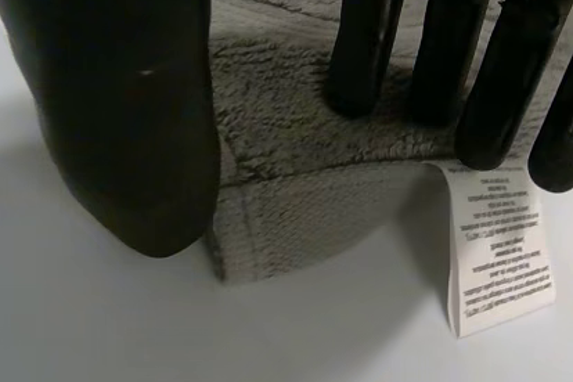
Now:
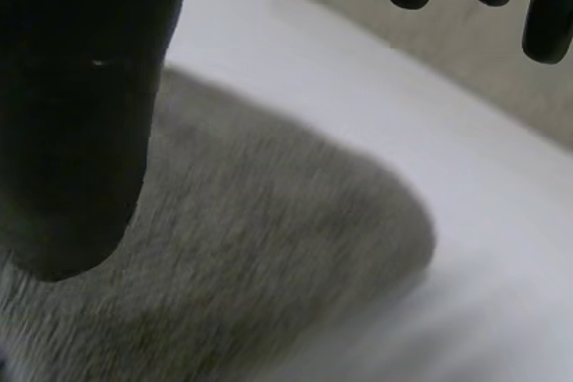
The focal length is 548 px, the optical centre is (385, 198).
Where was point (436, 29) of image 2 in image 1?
out of view
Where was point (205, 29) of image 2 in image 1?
out of view
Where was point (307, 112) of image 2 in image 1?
out of view
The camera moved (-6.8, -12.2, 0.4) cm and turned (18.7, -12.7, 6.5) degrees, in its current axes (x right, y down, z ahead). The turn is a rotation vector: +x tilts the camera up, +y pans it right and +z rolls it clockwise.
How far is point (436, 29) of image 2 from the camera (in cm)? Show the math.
Match in image 1: out of view, so can't triangulate
Depth by eye ≈ 73.7 cm
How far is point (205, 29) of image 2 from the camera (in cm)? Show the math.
Match in image 1: out of view, so can't triangulate
Depth by eye ≈ 52.3 cm
